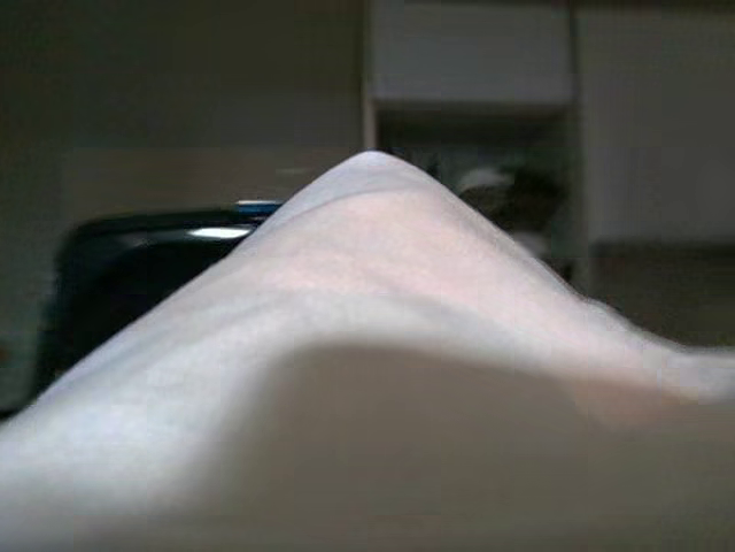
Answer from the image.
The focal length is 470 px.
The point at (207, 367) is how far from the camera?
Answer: roughly 7.9 centimeters
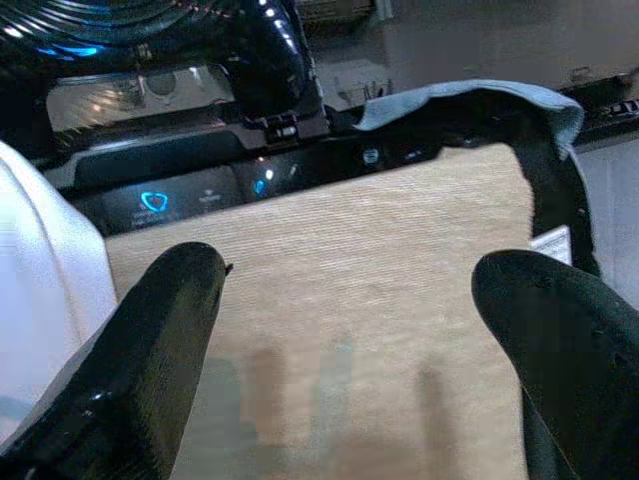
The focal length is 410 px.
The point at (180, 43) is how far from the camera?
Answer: roughly 54.5 centimeters
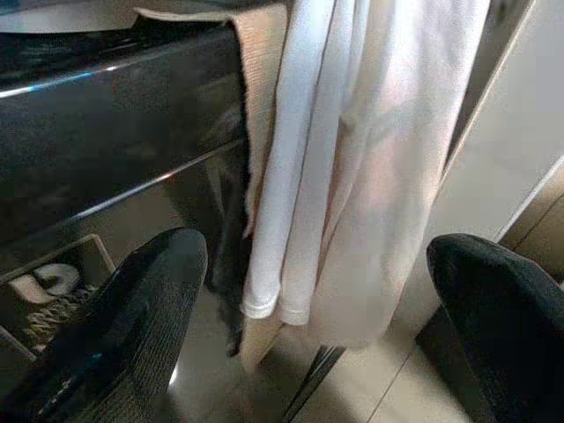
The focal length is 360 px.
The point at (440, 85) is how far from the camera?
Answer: roughly 20.0 centimeters
